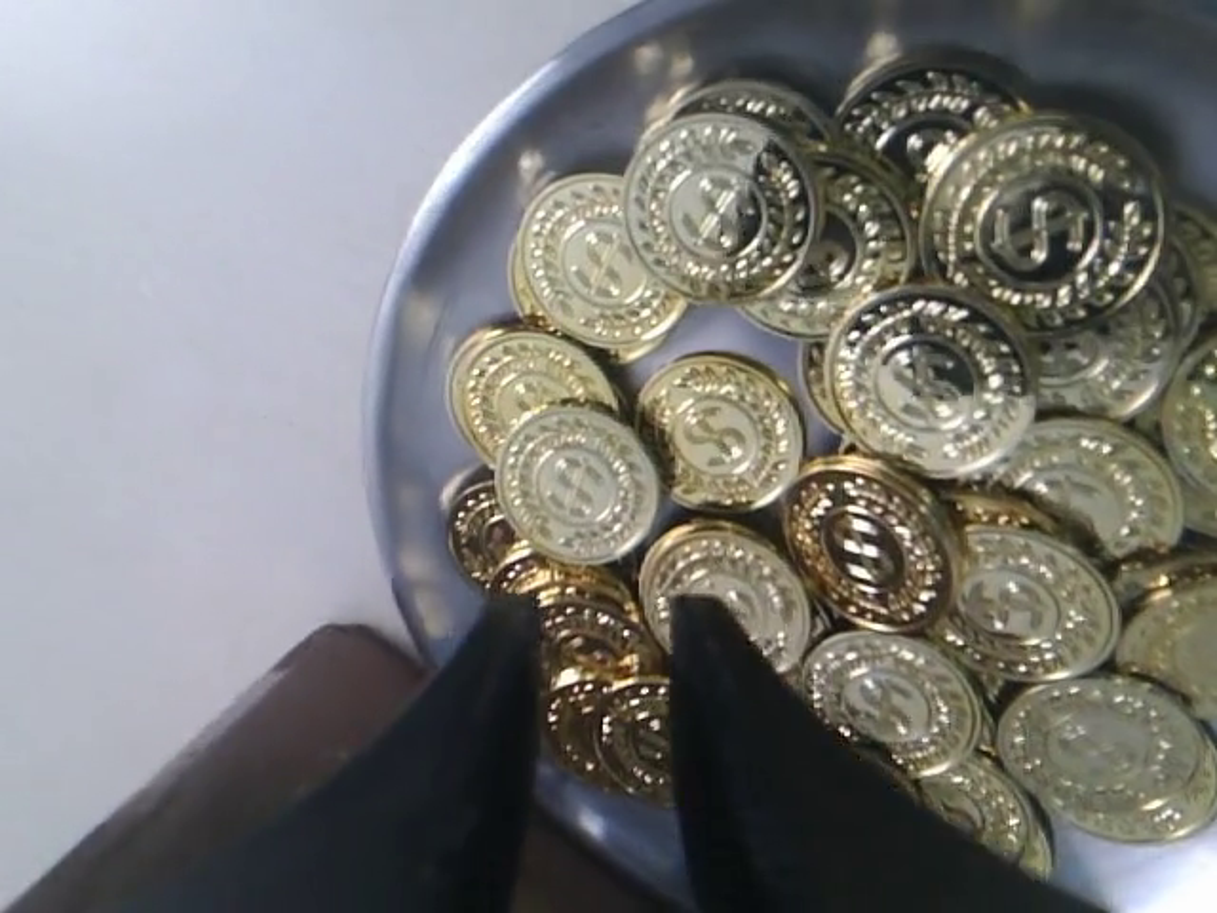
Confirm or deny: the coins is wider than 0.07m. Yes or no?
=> No
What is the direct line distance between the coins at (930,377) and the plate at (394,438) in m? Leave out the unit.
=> 0.107
